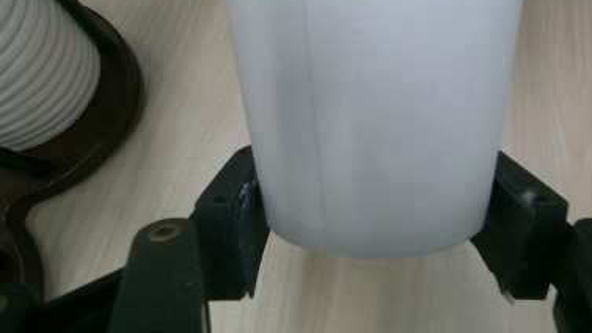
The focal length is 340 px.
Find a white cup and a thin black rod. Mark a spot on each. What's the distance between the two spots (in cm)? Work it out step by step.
White cup: pixel (376, 36), depth ~ 5.0 cm
Thin black rod: pixel (102, 38), depth ~ 16.0 cm
Difference across the image ~ 12.0 cm
Depth difference = 16.0 - 5.0 = 11.0 cm
Straight-line distance = sqrt(difference across the image**2 + depth difference**2) = sqrt(12.0**2 + 11.0**2) = 16.3 cm
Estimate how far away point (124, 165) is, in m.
0.159
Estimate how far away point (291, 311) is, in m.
0.144
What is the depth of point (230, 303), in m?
0.144
